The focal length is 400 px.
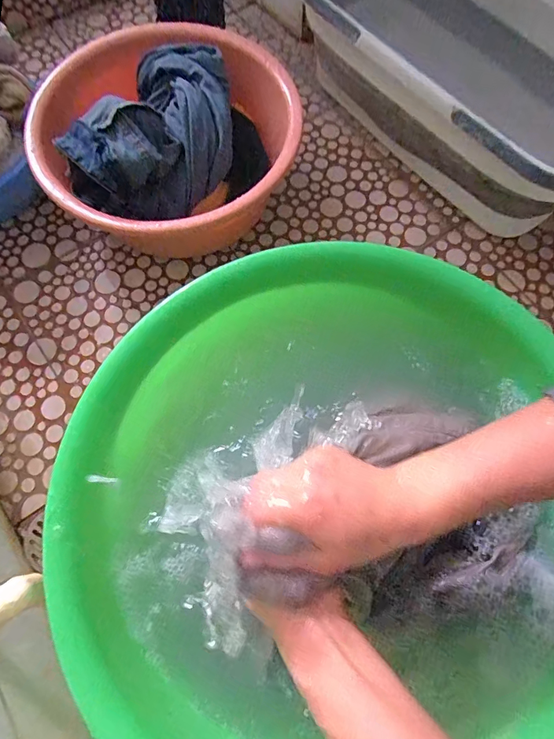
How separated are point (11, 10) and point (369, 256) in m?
0.821

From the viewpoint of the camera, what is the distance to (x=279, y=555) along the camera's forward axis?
0.877ft

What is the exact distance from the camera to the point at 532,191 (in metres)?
0.485

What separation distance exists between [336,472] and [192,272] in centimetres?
42.3

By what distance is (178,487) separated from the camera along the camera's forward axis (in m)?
0.337

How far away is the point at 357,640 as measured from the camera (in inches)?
10.53

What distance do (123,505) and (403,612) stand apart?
273mm

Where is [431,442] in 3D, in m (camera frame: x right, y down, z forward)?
(0.132, 0.063, 0.343)

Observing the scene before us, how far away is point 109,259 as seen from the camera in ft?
1.971

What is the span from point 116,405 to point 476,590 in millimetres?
365

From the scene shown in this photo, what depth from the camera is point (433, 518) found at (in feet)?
0.856

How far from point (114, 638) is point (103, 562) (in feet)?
0.191

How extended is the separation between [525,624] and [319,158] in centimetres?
67.6

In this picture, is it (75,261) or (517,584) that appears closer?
(517,584)

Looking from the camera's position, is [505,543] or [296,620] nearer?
[296,620]

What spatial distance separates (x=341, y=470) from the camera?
11.07 inches

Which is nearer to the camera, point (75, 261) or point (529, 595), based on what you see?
point (529, 595)

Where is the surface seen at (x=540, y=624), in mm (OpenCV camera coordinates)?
(223, 215, 337)

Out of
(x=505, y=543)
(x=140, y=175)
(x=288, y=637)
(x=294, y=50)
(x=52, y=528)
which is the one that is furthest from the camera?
(x=294, y=50)

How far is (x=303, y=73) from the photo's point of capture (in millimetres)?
737

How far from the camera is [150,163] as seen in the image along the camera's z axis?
0.473 metres

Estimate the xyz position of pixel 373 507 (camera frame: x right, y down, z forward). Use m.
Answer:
(0.063, 0.091, 0.262)

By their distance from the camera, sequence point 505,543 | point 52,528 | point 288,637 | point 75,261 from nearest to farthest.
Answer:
point 288,637 < point 52,528 < point 505,543 < point 75,261
